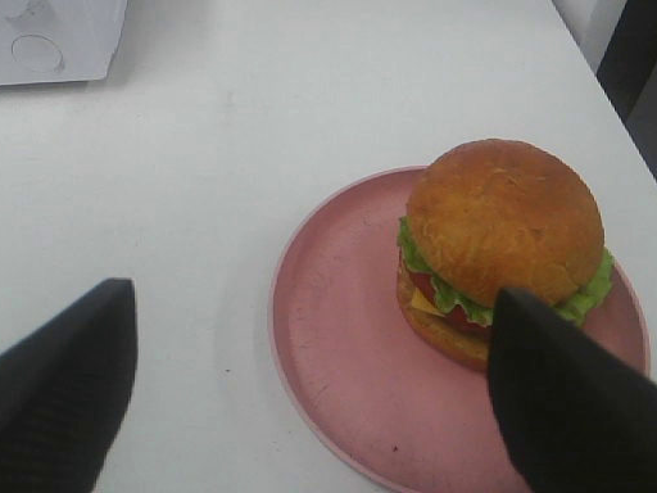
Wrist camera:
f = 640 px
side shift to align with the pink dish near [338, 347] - right 0.6 in
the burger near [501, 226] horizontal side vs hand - right
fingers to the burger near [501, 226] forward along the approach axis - 6.9 in
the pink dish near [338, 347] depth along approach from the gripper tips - 7.9 in
